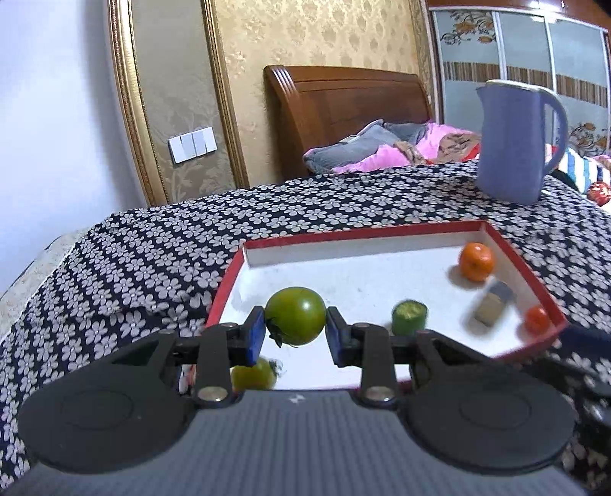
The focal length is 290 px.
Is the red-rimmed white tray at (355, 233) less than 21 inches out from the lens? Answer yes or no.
yes
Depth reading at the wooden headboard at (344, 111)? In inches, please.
53
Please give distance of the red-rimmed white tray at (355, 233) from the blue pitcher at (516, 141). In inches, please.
15
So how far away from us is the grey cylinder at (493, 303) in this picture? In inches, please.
8
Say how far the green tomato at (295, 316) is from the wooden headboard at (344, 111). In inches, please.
57
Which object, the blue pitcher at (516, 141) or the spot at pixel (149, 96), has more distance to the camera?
spot at pixel (149, 96)
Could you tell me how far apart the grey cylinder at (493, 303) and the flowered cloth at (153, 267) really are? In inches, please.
17
